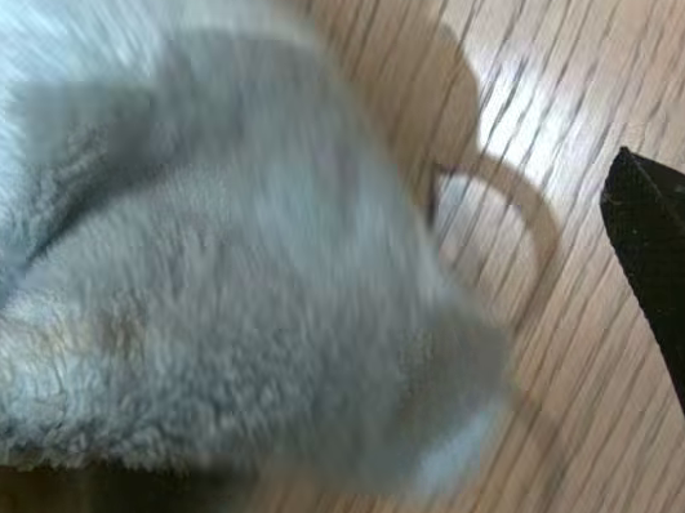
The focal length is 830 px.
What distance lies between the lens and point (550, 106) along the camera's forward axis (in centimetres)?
25.7

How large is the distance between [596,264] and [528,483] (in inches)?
3.06

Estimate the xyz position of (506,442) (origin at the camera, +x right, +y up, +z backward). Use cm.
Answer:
(5.2, -6.0, -28.5)

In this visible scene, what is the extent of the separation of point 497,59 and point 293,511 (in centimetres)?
16.3

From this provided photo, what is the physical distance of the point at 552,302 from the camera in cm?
27.3

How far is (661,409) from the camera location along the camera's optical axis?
284 mm

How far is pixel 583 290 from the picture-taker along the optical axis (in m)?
0.272

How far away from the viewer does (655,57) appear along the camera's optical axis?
10.00 inches

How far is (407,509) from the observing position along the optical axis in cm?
29.1

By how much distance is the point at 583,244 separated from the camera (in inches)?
10.55

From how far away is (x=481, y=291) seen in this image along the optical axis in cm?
27.1

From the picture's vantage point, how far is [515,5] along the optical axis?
24.9 centimetres

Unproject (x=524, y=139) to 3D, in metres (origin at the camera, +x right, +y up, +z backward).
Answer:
(0.053, 0.036, -0.259)

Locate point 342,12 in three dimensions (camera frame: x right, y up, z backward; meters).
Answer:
(-0.001, 0.073, -0.246)
